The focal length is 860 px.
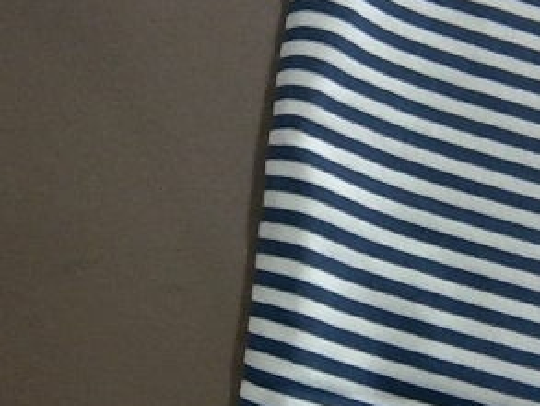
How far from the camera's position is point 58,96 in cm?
17.8

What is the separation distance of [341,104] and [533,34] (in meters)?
0.048

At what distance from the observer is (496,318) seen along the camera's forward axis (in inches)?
7.15

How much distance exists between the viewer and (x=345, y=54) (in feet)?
0.610

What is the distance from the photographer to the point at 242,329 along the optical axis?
176mm

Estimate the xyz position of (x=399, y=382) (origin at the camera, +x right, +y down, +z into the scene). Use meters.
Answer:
(0.026, 0.037, 0.178)

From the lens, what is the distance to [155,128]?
180 mm

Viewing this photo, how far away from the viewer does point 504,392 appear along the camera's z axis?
179 millimetres

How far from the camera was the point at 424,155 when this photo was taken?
0.187 m

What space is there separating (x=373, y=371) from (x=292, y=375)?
0.018 m

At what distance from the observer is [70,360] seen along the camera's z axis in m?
0.169

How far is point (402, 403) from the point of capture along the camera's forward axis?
178 millimetres

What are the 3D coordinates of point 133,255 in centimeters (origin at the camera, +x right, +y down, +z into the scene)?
(-2.8, 1.1, 17.5)

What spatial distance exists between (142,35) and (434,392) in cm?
9.6

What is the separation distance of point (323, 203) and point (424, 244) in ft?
0.077

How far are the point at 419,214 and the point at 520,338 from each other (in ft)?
0.107

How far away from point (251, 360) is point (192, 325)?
0.014m

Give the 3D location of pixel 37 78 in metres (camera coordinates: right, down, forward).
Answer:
(-0.049, -0.026, 0.178)
